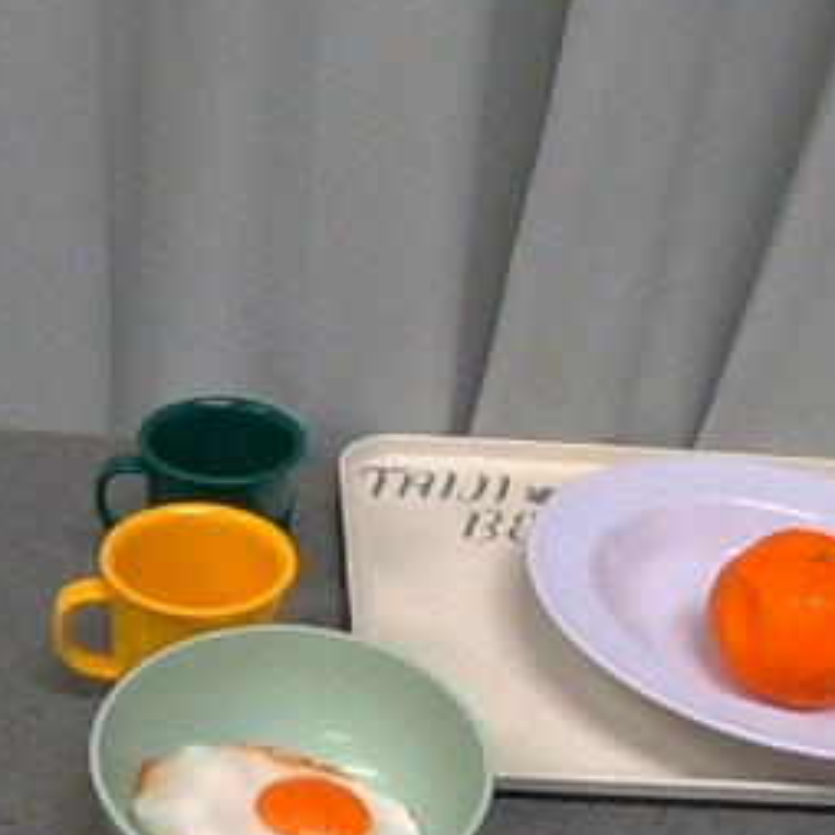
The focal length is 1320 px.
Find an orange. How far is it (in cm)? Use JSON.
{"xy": [807, 613], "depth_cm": 52.5}
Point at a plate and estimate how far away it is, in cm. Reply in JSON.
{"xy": [629, 547], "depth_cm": 63.7}
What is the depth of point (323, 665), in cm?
49.2
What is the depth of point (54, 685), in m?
0.545
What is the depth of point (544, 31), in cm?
60.8
